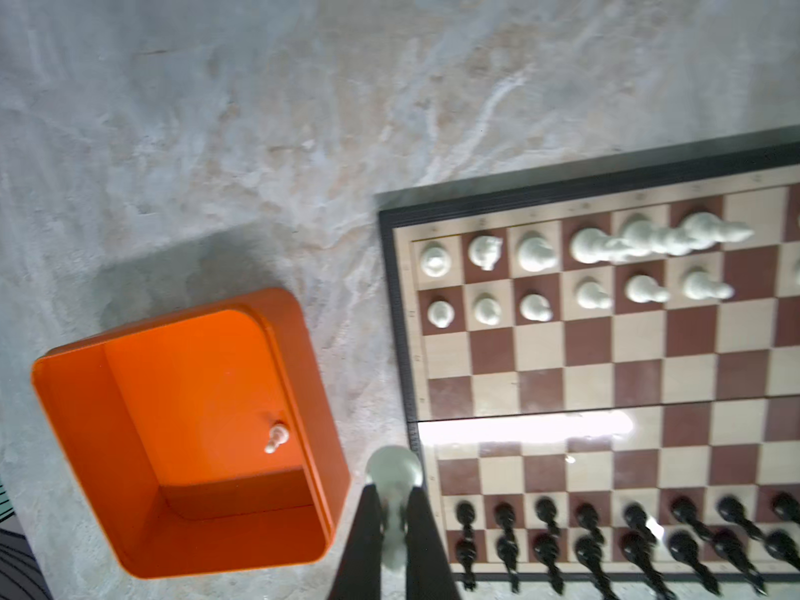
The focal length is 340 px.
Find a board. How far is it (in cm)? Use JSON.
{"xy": [727, 380], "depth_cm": 22.1}
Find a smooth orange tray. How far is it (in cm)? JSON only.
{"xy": [163, 398], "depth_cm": 29.5}
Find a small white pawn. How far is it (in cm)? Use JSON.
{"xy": [643, 290], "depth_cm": 21.0}
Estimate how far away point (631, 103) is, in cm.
20.6
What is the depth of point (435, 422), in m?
0.25
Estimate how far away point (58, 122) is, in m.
0.25
